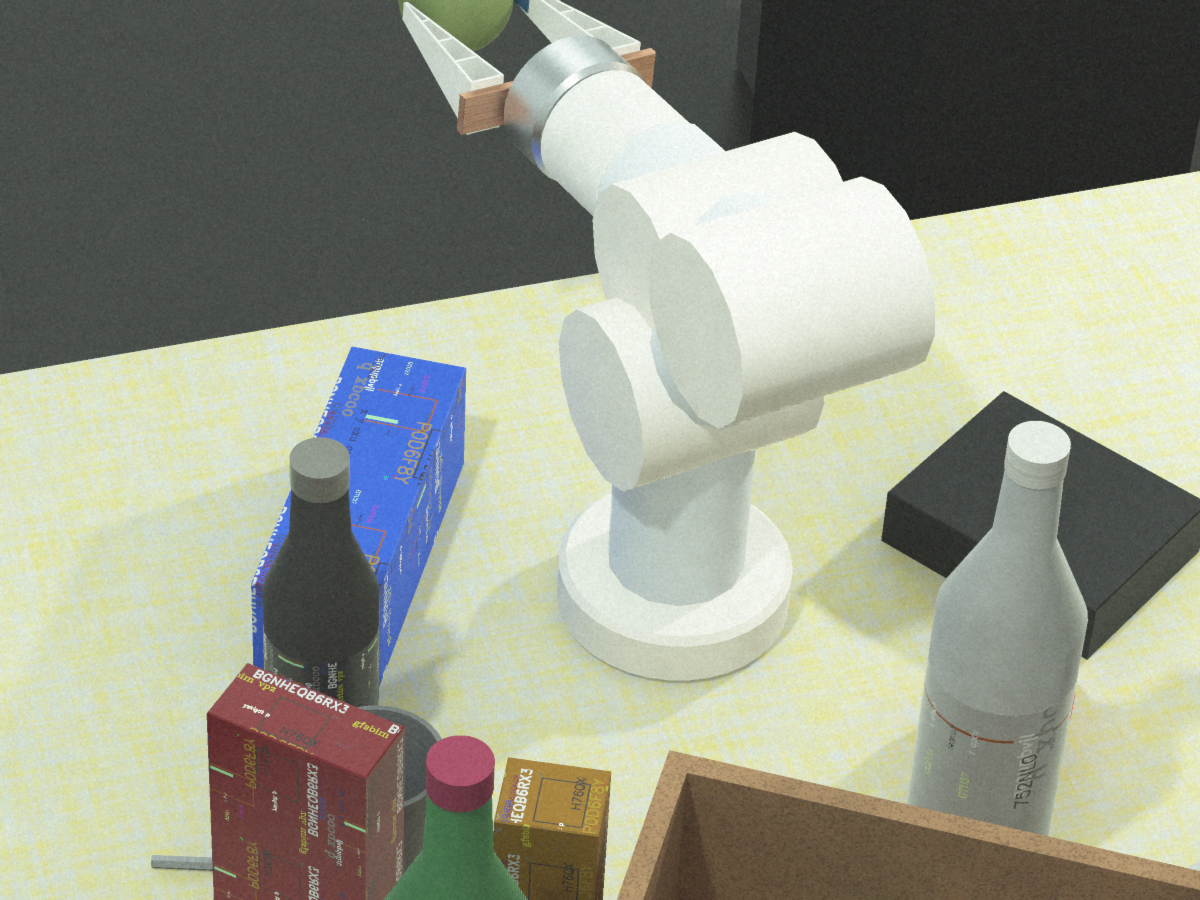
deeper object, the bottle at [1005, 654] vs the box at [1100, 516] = the box
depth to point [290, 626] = 1.98m
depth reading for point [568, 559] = 2.17m
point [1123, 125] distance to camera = 3.10m
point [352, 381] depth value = 2.20m
